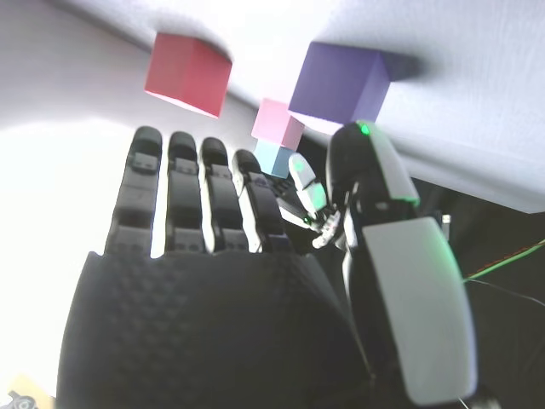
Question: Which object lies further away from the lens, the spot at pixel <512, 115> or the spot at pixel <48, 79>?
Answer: spot at pixel <48, 79>

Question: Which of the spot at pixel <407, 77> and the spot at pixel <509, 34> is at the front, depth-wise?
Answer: spot at pixel <509, 34>

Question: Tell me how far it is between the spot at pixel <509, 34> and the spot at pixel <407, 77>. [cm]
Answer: 7.8

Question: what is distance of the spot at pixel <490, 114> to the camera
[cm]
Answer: 19.0

